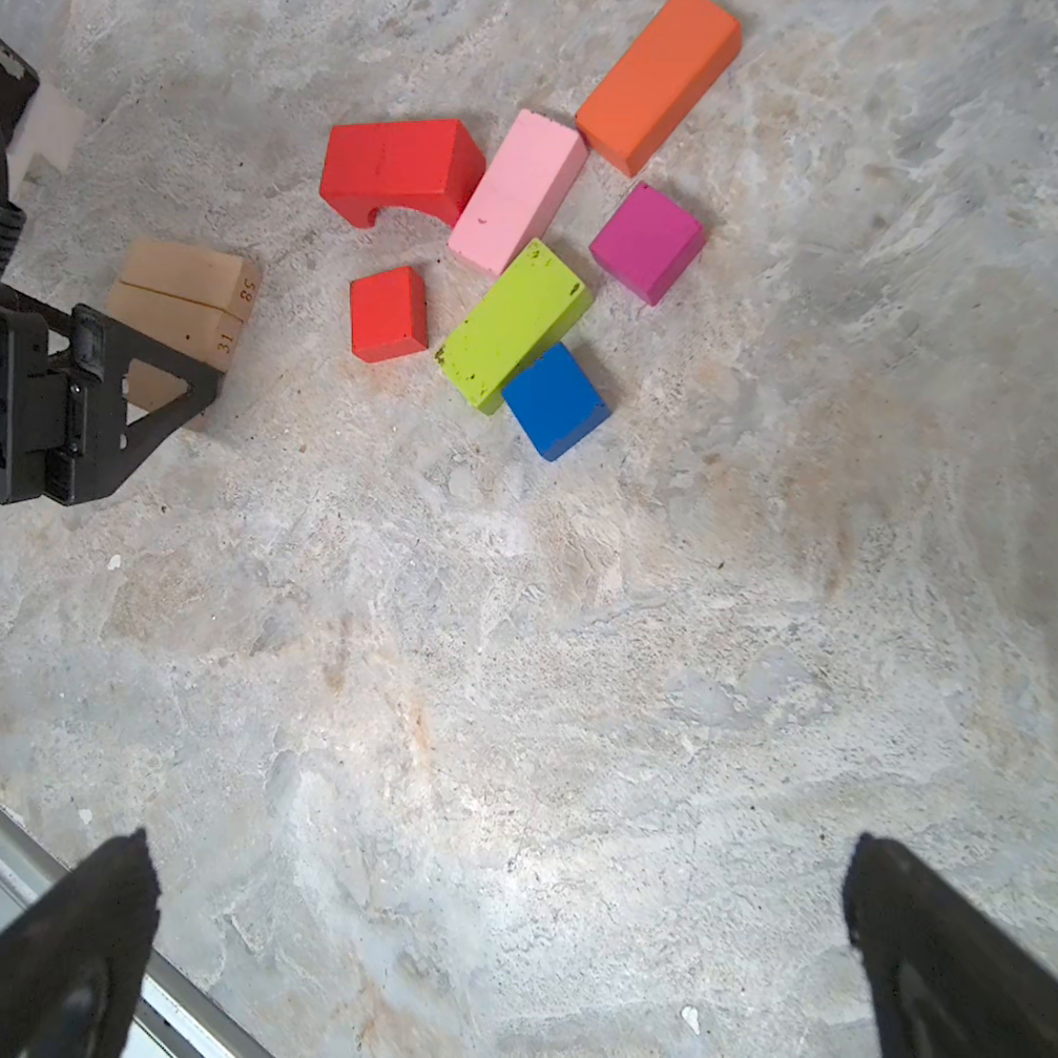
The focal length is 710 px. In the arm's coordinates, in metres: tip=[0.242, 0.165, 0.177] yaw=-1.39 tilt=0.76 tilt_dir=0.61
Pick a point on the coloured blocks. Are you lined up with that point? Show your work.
Coloured blocks: pixel (516, 320)
Going straight down, the gripper lands at: (664, 731)
Gap right in the picture ≈ -0.047 m
Gap up in the picture ≈ 0.142 m
Picture right, in the arm's axes = (cos(yaw), sin(yaw)) = (cos(-1.39), sin(-1.39)) = (0.180, -0.984)
Picture up, in the arm's axes = (-sin(yaw), cos(yaw)) = (0.984, 0.180)
Move = gap right × picture right + gap up × picture up = -0.047 × (0.180, -0.984) + 0.142 × (0.984, 0.180) = (0.131, 0.072) m
Target = tip + move = (0.242, 0.165) + (0.131, 0.072) = (0.373, 0.237) m
Length of the move = √(0.131² + 0.072²) = 0.149 m
Lined up (within 0.02 m)? 0.149 ≥ 0.02, so no
